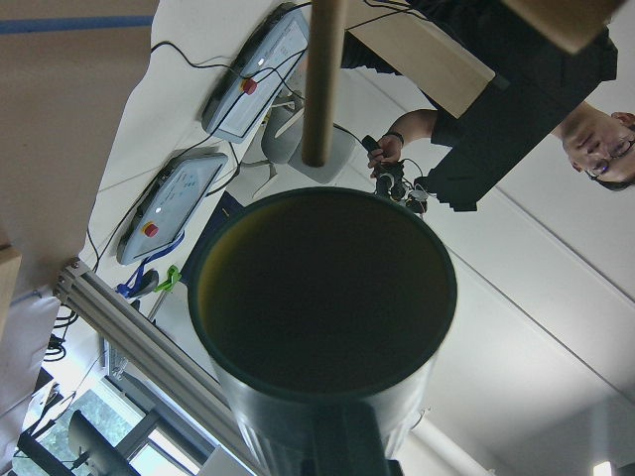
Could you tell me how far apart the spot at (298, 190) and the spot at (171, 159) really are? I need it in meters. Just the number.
0.855
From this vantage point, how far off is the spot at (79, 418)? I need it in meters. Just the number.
1.217
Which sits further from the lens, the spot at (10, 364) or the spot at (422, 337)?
spot at (10, 364)
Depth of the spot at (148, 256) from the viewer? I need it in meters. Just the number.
1.134
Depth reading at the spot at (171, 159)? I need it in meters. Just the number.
0.945
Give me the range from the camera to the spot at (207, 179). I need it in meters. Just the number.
1.115
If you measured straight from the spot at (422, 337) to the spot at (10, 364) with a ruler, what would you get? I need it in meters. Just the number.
0.783
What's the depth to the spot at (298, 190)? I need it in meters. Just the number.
0.155
